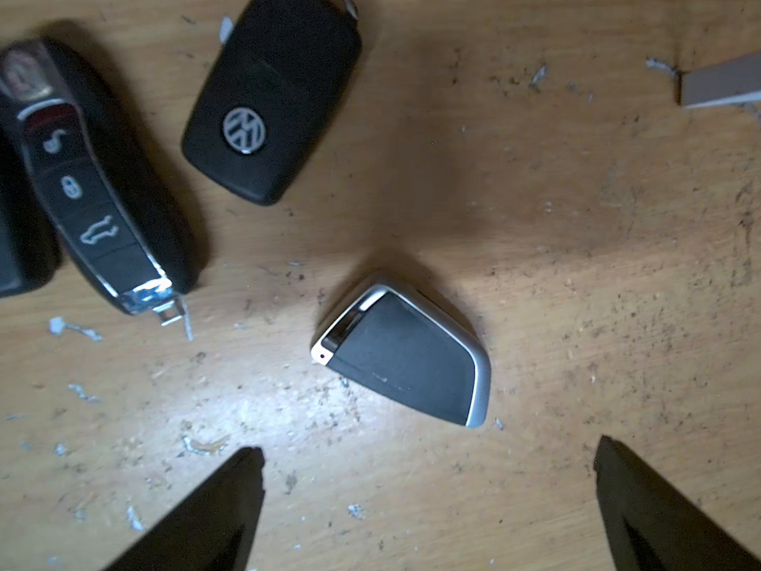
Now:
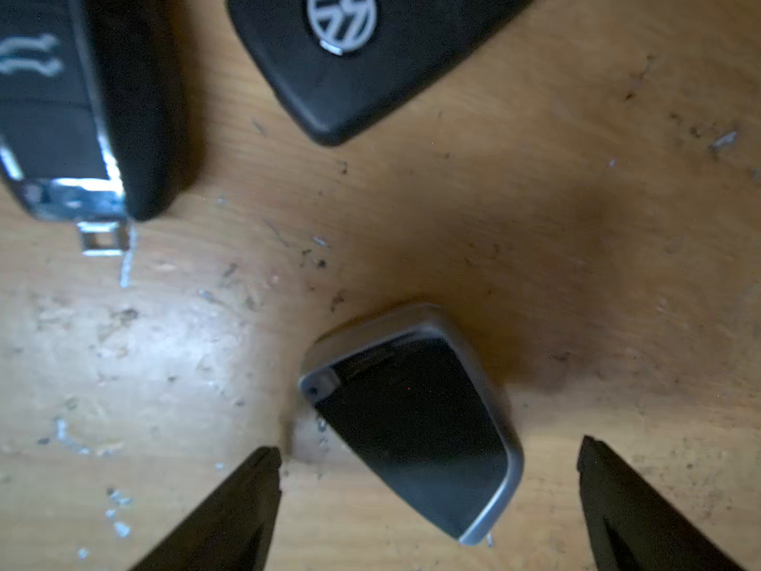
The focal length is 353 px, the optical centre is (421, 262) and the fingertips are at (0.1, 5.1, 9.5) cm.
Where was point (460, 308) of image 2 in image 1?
[404, 267]
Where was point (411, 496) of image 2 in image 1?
[422, 407]
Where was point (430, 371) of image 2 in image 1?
[390, 316]
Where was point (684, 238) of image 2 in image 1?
[541, 154]
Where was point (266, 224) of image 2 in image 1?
[258, 267]
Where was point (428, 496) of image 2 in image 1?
[432, 403]
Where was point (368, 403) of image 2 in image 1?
[360, 353]
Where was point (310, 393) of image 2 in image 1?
[320, 358]
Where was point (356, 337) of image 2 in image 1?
[336, 313]
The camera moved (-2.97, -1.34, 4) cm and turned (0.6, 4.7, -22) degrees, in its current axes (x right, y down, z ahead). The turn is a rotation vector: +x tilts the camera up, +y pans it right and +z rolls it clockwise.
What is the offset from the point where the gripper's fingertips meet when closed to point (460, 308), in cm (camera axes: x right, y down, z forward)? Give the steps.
Same point in image 1: (404, 267)
Lens distortion: small
With the camera's turn undone = (404, 267) rotated by (-0.6, -4.7, 22) degrees = (374, 258)
Disparity in x = 374 - 460 = -86 px
Pixels from centre = 374 - 421 = -47 px
Depth = (focal length · move right - pixels from centre · move ahead) / disparity = (353 · (-2.97) - (-47) · 4) / (-86) = (-1048.41 - (-188)) / (-86) = -860.41 / (-86) = 10.0 cm
Right of the camera = (x - centre x) · depth / focal length = (460 - 421) · 10.0 / 353 = 1.1 cm
Down from the camera = (y - centre y) · depth / focal length = (308 - 262) · 10.0 / 353 = 1.3 cm
Offset = (right, down, depth) - fingertips = (1.1, 1.3, 10.0) - (0.1, 5.1, 9.5) = (1.0, -3.8, 0.5) cm
If I closed now, would that point be between the fingertips? no
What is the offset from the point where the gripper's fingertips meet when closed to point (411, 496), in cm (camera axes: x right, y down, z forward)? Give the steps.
Same point in image 1: (422, 407)
Lens distortion: small
With the camera's turn undone = (422, 407) rotated by (-0.6, -4.7, 22) degrees = (338, 397)
Disparity in y = 397 - 496 = -99 px
Pixels from centre = 397 - 262 = 135 px
Depth = (focal length · move down - pixels from centre · move ahead) / disparity = (353 · (-1.34) - 135 · 4) / (-99) = (-473.02 - 540) / (-99) = -1013.02 / (-99) = 10.2 cm
Right of the camera ≈ -0.3 cm
Down from the camera ≈ 6.3 cm
Offset = (right, down, depth) - fingertips = (-0.3, 6.3, 10.2) - (0.1, 5.1, 9.5) = (-0.4, 1.2, 0.7) cm
If I closed now, would that point be between the fingertips? maybe
